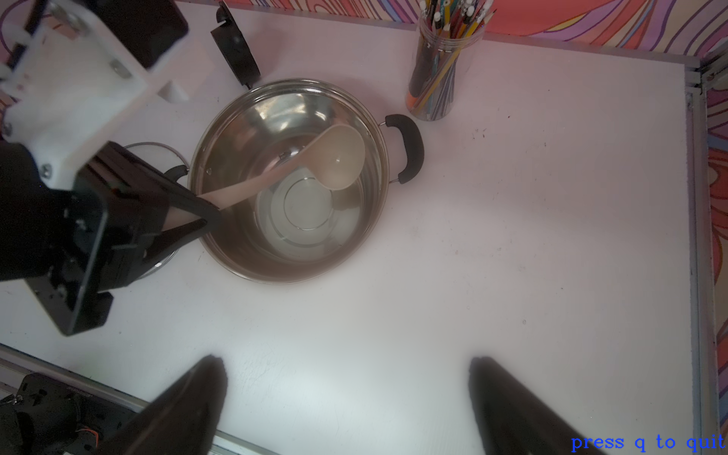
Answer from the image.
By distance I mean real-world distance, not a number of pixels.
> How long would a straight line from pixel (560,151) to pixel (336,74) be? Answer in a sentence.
The distance separating pixel (560,151) and pixel (336,74) is roughly 414 mm.
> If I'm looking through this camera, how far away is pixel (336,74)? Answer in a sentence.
From the lens, pixel (336,74) is about 493 mm away.
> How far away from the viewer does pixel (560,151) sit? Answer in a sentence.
The distance from the camera to pixel (560,151) is 419 mm.
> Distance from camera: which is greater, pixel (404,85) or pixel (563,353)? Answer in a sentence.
Checking pixel (404,85) against pixel (563,353), the farther from the camera turns out to be pixel (404,85).
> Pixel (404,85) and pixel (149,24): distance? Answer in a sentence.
The distance of pixel (404,85) from pixel (149,24) is about 441 mm.
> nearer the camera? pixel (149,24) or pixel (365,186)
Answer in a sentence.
Pixel (149,24) and pixel (365,186) differ in depth, and the closer of them is pixel (149,24).
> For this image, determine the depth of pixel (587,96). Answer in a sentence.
The camera is separated from pixel (587,96) by 436 mm.
